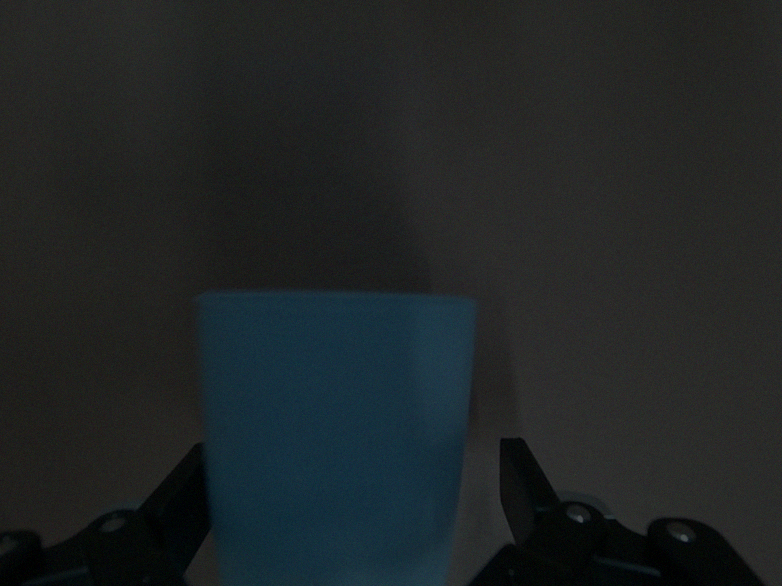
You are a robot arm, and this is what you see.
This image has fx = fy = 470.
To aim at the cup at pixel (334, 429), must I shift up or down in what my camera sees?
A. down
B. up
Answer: B. up
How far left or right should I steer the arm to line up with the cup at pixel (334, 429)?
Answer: 0.5cm left.
